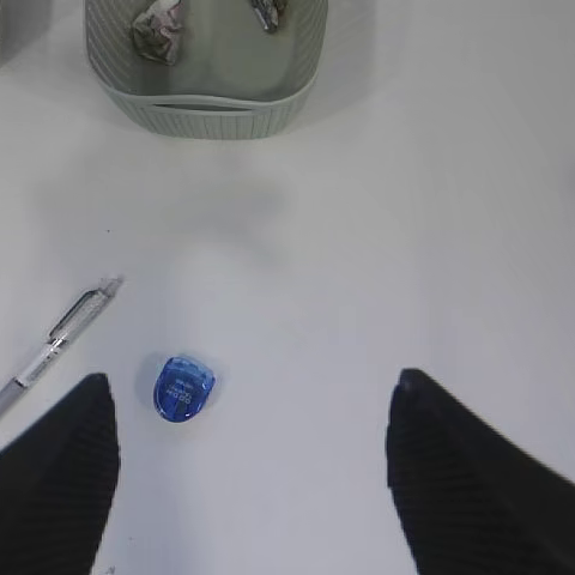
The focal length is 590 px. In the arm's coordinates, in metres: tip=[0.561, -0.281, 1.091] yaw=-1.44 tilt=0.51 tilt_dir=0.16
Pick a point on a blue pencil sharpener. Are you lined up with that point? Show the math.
Blue pencil sharpener: pixel (186, 380)
Spot straight below the gripper: (247, 335)
Error right in the picture ≈ -0.042 m
Error up in the picture ≈ -0.029 m
Picture right, in the arm's axes = (cos(yaw), sin(yaw)) = (cos(-1.44), sin(-1.44)) = (0.130, -0.991)
Picture up, in the arm's axes = (-sin(yaw), cos(yaw)) = (0.991, 0.130)
Move = error right × picture right + error up × picture up = -0.042 × (0.130, -0.991) + (-0.029) × (0.991, 0.130) = (-0.034, 0.038) m
Goal = tip + move = (0.561, -0.281) + (-0.034, 0.038) = (0.527, -0.243) m
Length of the move = √((-0.034)² + 0.038²) = 0.051 m
Lined up (within 0.02 m)? 0.051 ≥ 0.02, so no
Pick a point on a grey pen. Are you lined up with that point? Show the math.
Grey pen: pixel (92, 302)
Spot straight below the gripper: (247, 335)
Error right in the picture ≈ -0.110 m
Error up in the picture ≈ 0.025 m
Picture right, in the arm's axes = (cos(yaw), sin(yaw)) = (cos(-1.44), sin(-1.44)) = (0.130, -0.991)
Picture up, in the arm's axes = (-sin(yaw), cos(yaw)) = (0.991, 0.130)
Move = error right × picture right + error up × picture up = -0.110 × (0.130, -0.991) + 0.025 × (0.991, 0.130) = (0.010, 0.112) m
Goal = tip + move = (0.561, -0.281) + (0.010, 0.112) = (0.571, -0.169) m
Length of the move = √(0.010² + 0.112²) = 0.112 m
Lined up (within 0.02 m)? 0.112 ≥ 0.02, so no
